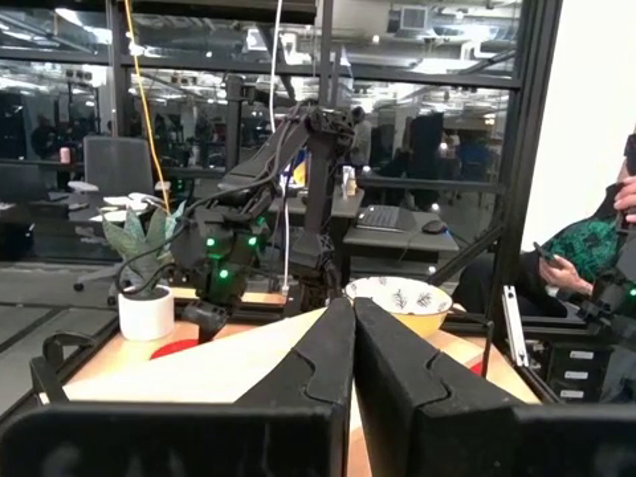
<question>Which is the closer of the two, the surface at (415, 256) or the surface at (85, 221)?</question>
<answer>the surface at (415, 256)</answer>
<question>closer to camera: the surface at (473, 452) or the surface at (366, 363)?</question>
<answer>the surface at (473, 452)</answer>
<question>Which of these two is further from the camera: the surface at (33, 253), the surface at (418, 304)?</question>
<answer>the surface at (33, 253)</answer>
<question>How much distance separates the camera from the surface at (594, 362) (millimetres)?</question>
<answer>873 millimeters</answer>
